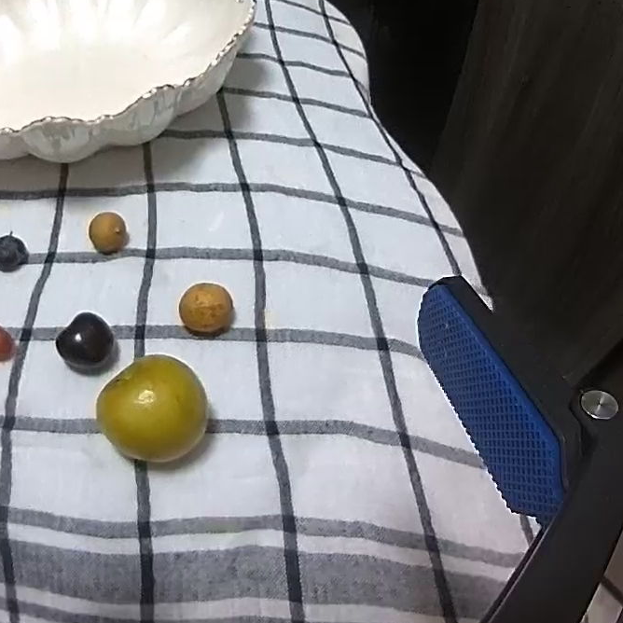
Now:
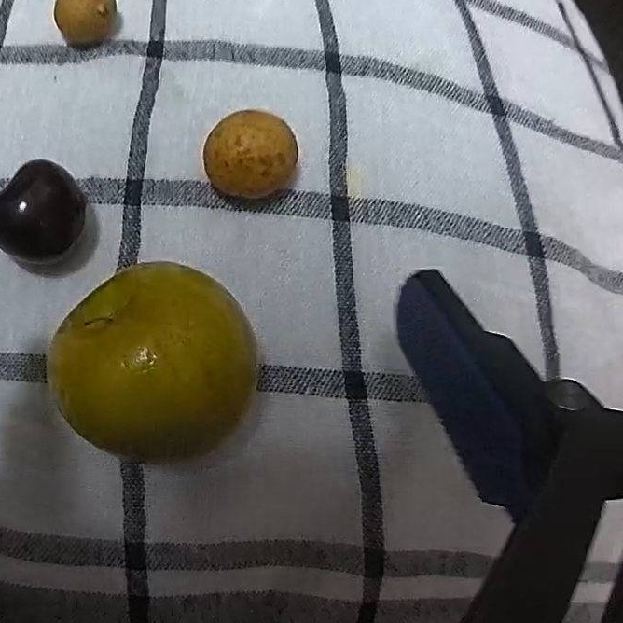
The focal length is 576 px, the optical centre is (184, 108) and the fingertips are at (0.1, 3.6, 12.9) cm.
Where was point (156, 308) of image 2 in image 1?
[152, 371]
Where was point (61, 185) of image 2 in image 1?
[99, 326]
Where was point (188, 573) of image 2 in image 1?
[177, 537]
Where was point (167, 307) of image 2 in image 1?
[159, 371]
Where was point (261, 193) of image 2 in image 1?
[212, 328]
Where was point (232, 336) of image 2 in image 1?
[191, 385]
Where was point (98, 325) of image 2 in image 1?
[121, 383]
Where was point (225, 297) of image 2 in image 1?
[191, 371]
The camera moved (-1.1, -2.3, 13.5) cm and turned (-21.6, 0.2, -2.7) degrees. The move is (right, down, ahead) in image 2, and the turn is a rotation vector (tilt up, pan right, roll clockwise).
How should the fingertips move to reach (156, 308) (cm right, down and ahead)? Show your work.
Same point in image 1: (152, 371)
Lens distortion: too large to triangulate
Estimated depth ≈ 11.5 cm
Right of the camera ≈ -0.6 cm
Down from the camera ≈ 4.2 cm
Offset = (right, down, depth) - fingertips = (-0.6, 4.2, 11.5) - (0.1, 3.6, 12.9) = (-0.7, 0.6, -1.4) cm
Between the fingers? yes
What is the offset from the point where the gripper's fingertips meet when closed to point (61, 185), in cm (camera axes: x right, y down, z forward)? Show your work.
Same point in image 1: (99, 326)
Lens distortion: too large to triangulate
Estimated depth ≈ 15.3 cm
Right of the camera = (x - centre x) · depth / focal length = (61 - 184) · 15.3 / 576 = -3.3 cm
Down from the camera = (y - centre y) · depth / focal length = (185 - 108) · 15.3 / 576 = 2.0 cm
Offset = (right, down, depth) - fingertips = (-3.3, 2.0, 15.3) - (0.1, 3.6, 12.9) = (-3.4, -1.6, 2.4) cm
Between the fingers? no
